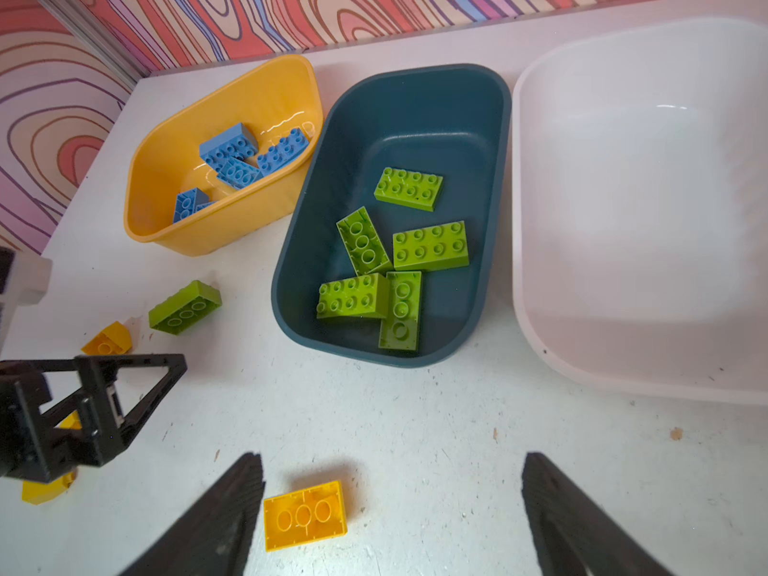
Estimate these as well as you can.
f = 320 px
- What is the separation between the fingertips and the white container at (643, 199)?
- 11.2 inches.
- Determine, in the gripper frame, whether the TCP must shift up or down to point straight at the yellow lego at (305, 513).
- Down.
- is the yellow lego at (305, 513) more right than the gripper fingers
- No.
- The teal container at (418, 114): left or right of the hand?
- Right.
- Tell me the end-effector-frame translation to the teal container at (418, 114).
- Right 1.4 inches, up 3.4 inches, forward 11.8 inches.
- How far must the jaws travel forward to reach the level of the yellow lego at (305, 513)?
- 3.2 inches.
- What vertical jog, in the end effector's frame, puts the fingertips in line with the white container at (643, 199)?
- Up 1.2 inches.
